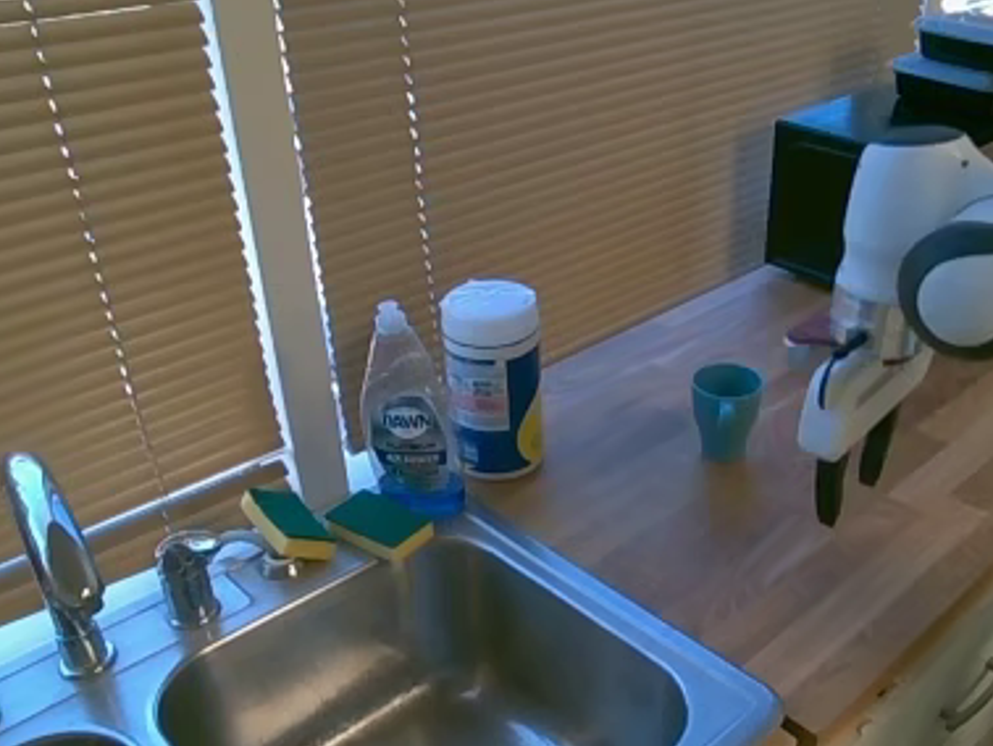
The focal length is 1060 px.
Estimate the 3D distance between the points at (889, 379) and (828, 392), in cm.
9.5
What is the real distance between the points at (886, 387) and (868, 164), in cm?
20.1
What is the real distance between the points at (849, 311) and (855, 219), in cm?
7.6
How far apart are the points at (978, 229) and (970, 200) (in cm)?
9.8
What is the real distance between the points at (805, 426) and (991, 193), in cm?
22.9
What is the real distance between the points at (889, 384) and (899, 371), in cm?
2.0
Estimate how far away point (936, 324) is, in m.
0.741
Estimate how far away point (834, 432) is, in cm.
85.9
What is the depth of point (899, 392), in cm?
95.1
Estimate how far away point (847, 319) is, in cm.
87.6
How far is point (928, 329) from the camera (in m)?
0.749
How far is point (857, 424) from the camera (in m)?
0.892
